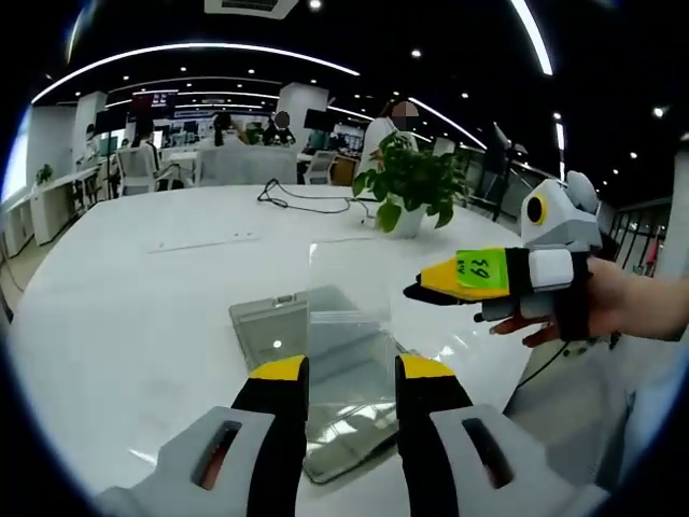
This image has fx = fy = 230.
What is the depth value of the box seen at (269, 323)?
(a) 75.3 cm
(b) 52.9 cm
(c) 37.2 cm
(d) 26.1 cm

d

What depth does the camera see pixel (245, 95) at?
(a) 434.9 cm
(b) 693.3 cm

a

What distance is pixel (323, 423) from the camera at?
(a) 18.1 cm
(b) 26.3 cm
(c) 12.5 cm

a

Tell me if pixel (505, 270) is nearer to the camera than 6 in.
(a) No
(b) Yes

b

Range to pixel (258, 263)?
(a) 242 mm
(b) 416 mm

b

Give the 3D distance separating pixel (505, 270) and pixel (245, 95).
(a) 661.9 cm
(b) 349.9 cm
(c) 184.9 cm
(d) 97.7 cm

a

